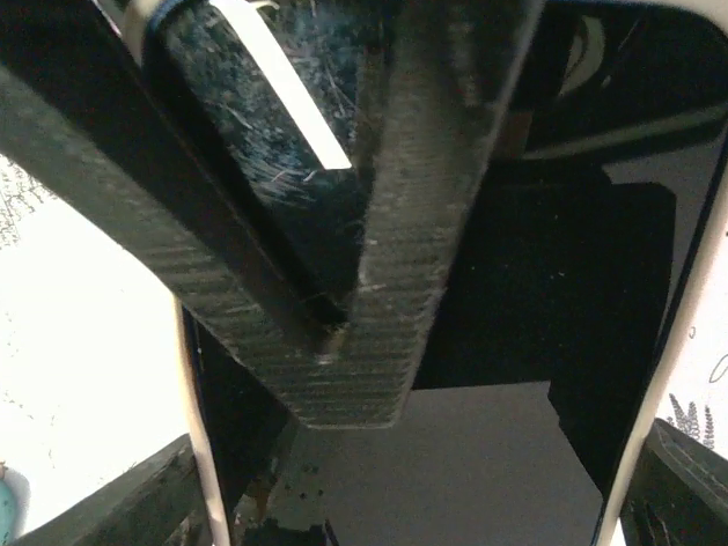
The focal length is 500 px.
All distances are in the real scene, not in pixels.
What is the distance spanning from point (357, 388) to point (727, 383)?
6.07 inches

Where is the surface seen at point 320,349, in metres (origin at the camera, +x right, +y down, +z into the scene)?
(-0.005, 0.010, 0.064)

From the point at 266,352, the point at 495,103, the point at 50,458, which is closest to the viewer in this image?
the point at 495,103

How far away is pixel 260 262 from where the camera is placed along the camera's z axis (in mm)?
62

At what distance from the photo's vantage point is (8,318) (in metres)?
0.153

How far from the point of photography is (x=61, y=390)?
0.153m

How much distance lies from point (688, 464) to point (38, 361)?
0.166m

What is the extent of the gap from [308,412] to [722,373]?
0.155 m

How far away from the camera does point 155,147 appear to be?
0.054 metres

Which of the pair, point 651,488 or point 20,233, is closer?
point 651,488

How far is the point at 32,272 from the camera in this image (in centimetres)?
15.3

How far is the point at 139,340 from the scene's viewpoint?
153 mm

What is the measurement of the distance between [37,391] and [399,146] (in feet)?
0.506

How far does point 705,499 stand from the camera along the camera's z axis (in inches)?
2.57

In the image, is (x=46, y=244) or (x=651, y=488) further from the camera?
(x=46, y=244)

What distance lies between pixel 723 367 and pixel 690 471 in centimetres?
11.1

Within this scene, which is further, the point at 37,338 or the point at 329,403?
the point at 37,338

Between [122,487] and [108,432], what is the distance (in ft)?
0.296

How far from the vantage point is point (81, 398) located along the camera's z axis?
0.153m

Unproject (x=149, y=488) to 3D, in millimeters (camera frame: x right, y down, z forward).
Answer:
(-32, 33, 78)

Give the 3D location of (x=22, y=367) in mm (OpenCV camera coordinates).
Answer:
(-98, 27, 153)

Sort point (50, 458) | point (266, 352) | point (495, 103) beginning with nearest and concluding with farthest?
1. point (495, 103)
2. point (266, 352)
3. point (50, 458)

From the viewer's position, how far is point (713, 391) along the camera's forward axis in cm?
15.5
